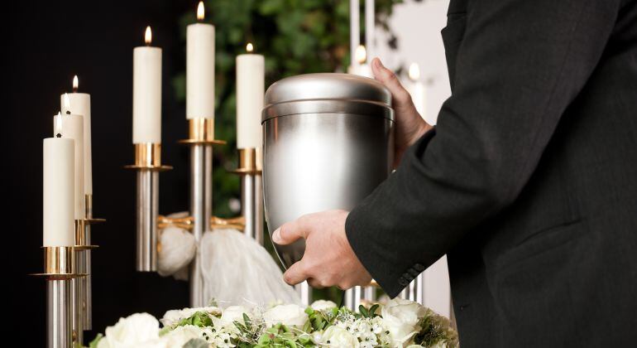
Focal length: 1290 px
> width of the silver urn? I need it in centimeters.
19 centimeters
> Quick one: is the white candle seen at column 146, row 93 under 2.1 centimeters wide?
No
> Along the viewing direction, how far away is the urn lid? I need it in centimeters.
176 centimeters
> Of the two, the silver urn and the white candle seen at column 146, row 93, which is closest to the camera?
The silver urn
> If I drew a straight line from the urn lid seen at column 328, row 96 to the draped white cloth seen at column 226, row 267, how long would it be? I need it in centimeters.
64 centimeters
